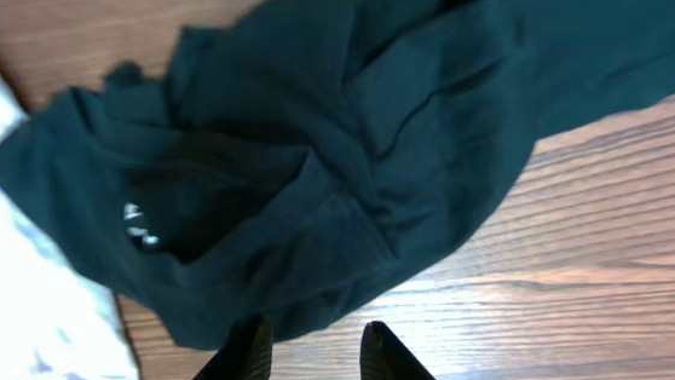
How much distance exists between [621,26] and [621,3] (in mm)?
11

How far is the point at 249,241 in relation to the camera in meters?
0.221

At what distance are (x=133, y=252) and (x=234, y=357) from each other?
6.90 inches

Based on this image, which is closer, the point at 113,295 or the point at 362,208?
the point at 362,208

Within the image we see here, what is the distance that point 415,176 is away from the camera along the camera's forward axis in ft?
0.728

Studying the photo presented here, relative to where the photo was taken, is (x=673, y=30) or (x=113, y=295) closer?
(x=673, y=30)

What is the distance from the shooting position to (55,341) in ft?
0.778

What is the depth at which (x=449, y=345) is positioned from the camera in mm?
262

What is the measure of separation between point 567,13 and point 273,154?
0.166 metres

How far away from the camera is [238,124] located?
210 mm

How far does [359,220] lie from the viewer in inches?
8.91

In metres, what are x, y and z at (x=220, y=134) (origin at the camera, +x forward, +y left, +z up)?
(0.210, 0.063, 0.030)

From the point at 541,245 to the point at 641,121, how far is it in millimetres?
85

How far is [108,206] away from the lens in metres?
0.213

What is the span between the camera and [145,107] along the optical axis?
20.9 cm

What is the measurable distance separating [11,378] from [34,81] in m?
0.183

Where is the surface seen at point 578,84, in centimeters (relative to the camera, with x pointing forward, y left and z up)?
(21.4, -12.8, 5.6)

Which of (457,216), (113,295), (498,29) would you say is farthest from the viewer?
(113,295)

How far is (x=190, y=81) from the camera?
0.209 meters

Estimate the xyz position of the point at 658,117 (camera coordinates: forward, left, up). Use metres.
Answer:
(0.220, -0.174, 0.039)

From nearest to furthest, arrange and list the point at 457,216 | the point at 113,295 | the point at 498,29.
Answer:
1. the point at 498,29
2. the point at 457,216
3. the point at 113,295

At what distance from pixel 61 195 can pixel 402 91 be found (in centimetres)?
19.3

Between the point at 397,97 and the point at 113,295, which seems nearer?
the point at 397,97
